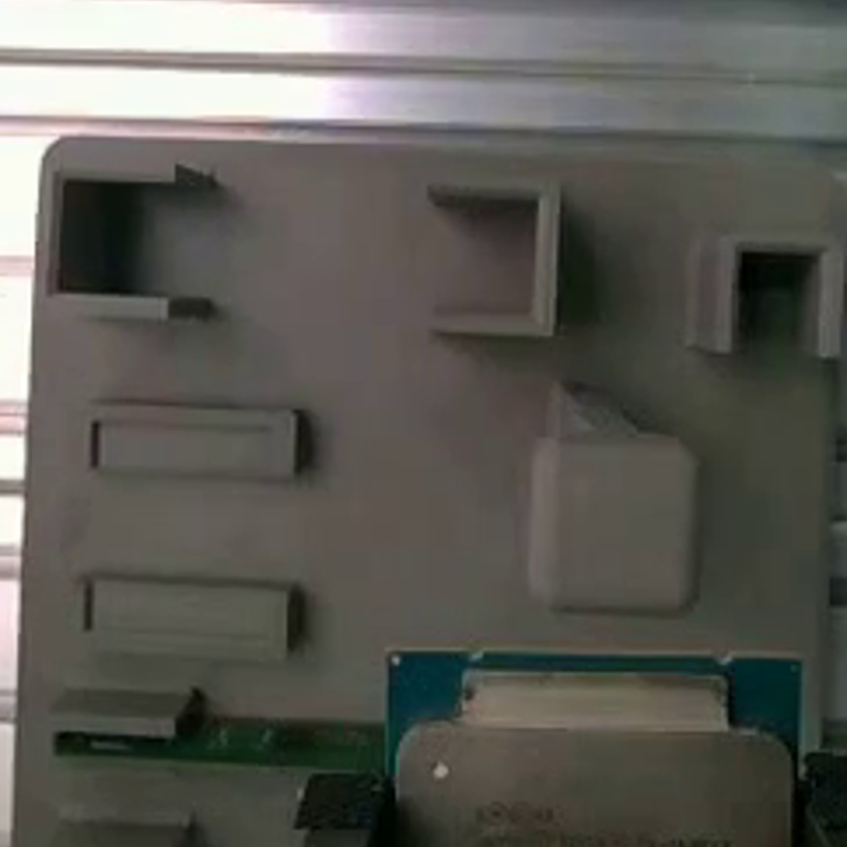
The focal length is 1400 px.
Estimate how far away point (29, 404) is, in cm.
37.6
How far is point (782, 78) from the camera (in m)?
0.381
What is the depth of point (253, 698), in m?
0.374
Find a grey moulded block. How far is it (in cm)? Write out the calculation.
Location: (617, 488)
Opposite edges: (530, 498), (694, 498)
Apparent size = 694 − 530 = 164 px
Physical size ≈ 2.8 cm
Depth = focal length × physical size / apparent size = 1400 × 2.8 / 164 = 23.9 cm
